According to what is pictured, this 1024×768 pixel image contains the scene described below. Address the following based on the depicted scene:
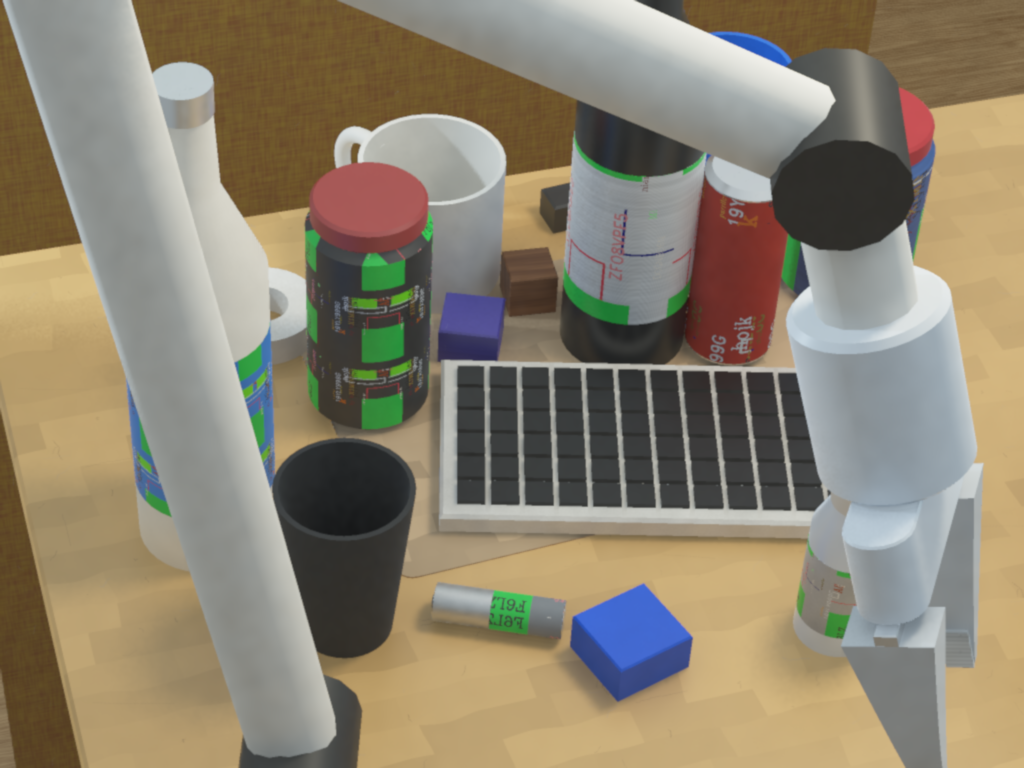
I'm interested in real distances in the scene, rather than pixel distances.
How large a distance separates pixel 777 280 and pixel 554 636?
273 millimetres

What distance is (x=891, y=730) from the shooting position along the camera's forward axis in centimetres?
102.1

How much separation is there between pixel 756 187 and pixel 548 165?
60.0 centimetres

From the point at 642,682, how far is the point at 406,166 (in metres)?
0.402

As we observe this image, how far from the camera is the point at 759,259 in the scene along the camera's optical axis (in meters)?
1.393

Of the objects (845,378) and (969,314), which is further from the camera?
(969,314)

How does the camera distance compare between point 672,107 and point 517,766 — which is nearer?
point 672,107

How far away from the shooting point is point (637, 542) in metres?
1.345

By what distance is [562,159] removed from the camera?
1.952 metres

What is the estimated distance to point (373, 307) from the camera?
132.9 cm

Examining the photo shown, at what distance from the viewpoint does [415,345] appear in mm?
1365

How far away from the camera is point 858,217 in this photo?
36.10 inches

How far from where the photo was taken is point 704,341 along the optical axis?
4.735ft

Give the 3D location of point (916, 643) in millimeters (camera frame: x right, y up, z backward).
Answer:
(165, -106, -980)

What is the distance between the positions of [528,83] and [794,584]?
675mm

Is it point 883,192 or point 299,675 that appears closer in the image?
point 883,192

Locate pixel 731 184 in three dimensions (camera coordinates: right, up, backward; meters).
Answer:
(0.124, 0.113, -1.366)

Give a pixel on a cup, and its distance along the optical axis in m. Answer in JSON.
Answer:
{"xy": [346, 567], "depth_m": 1.213}
